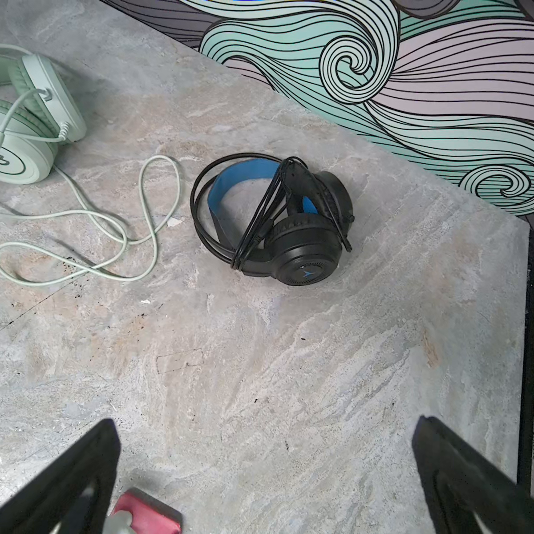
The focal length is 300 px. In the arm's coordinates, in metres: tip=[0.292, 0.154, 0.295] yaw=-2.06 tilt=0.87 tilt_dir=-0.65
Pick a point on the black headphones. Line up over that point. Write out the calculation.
Black headphones: pixel (306, 241)
Going straight down, the gripper lands at: (219, 405)
Error right in the picture: about 0.088 m
Error up in the picture: about 0.166 m
Picture right, in the arm's axes = (cos(yaw), sin(yaw)) = (cos(-2.06), sin(-2.06)) = (-0.470, -0.883)
Picture up, in the arm's axes = (-sin(yaw), cos(yaw)) = (0.883, -0.470)
Move = error right * picture right + error up * picture up = 0.088 * (-0.470, -0.883) + 0.166 * (0.883, -0.470) = (0.105, -0.156) m
New position = tip + move = (0.292, 0.154) + (0.105, -0.156) = (0.397, -0.002) m
Distance to move = sqrt(0.105^2 + (-0.156)^2) = 0.188 m
Lined up already (within 0.02 m)? 0.188 >= 0.02, so no
